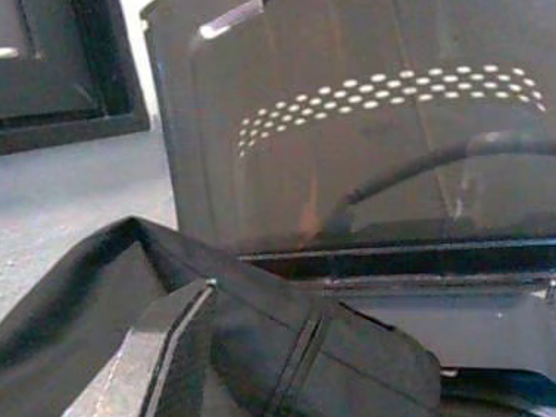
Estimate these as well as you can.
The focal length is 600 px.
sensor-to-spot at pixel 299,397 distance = 35 centimetres
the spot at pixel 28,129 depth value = 68 centimetres
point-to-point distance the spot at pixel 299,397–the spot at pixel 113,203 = 49 centimetres
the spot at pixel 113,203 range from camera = 77 centimetres
